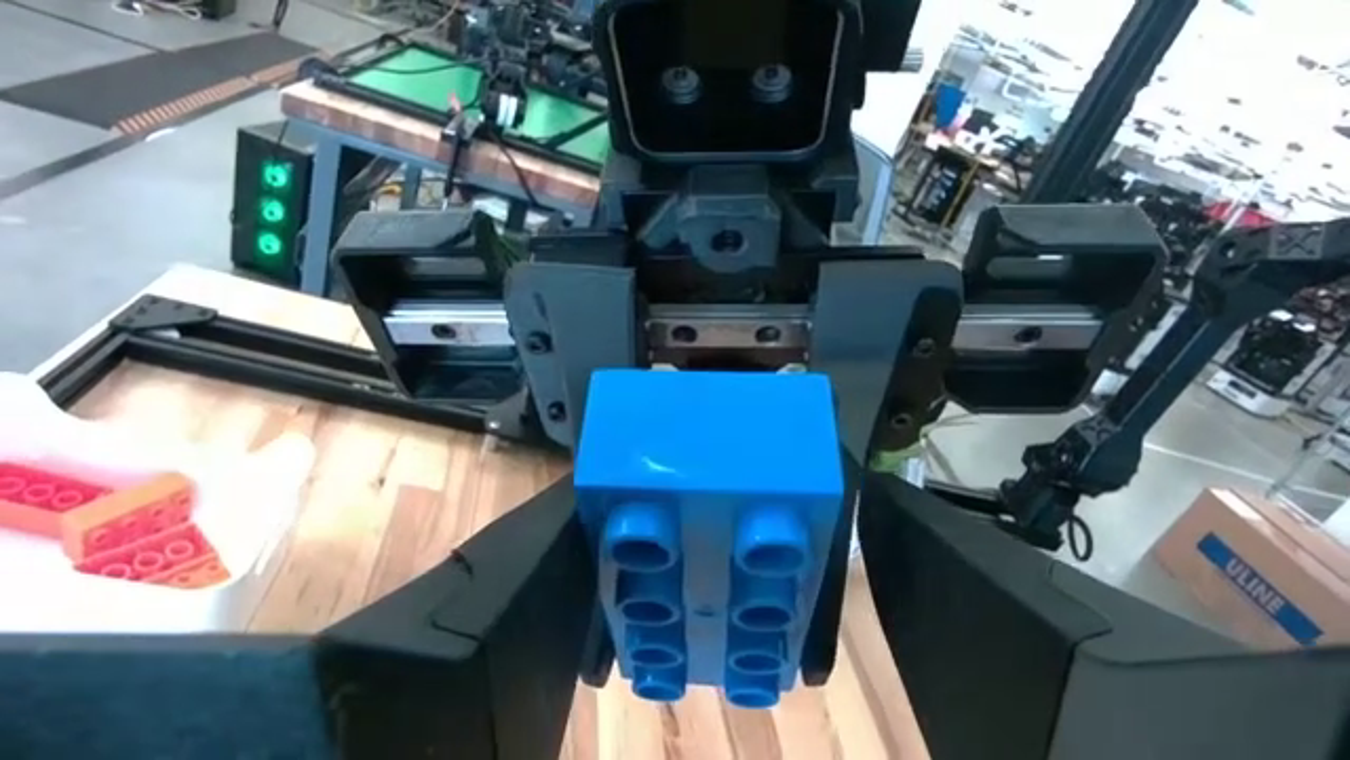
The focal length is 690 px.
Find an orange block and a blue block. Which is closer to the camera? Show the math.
Orange block: at (148, 507), depth ≈ 42.4 cm
Blue block: at (709, 465), depth ≈ 8.9 cm
Compare the depths: 8.9 < 42.4
Answer: blue block
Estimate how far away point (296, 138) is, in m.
2.310
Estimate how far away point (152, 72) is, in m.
3.388
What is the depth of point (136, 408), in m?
0.527
